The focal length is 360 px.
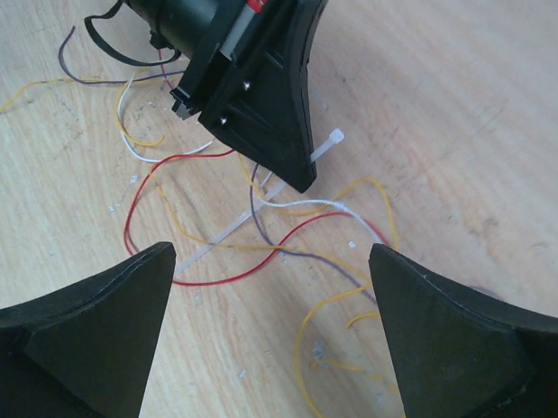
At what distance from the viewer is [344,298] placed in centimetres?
25.7

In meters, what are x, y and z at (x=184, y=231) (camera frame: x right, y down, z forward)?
(-0.072, 0.017, 0.269)

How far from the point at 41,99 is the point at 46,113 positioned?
1.7 centimetres

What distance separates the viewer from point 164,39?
0.216m

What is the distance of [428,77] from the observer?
371 mm

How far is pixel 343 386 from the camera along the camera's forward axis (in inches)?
9.07

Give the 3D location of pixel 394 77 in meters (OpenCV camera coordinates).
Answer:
(0.120, -0.137, 0.365)

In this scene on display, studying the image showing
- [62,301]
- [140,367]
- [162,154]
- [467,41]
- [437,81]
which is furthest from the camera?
[467,41]

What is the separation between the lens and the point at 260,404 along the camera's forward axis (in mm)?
222

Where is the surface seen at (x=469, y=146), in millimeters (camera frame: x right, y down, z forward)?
(181, -60, 333)

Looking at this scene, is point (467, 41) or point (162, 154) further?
point (467, 41)

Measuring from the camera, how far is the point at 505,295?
269mm

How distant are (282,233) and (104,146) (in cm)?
16.7

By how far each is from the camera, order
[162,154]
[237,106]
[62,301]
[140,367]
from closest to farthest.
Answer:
1. [62,301]
2. [140,367]
3. [237,106]
4. [162,154]

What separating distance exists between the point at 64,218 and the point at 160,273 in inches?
6.99

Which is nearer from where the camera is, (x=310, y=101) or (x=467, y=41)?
(x=310, y=101)

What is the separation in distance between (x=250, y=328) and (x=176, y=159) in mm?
150

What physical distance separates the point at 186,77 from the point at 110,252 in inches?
5.43

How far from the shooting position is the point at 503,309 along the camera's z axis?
3.13 inches

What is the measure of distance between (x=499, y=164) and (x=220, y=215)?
26.2 centimetres

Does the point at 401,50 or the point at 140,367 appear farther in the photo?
the point at 401,50

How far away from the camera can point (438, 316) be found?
8.7cm

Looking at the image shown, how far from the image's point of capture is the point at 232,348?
235 mm
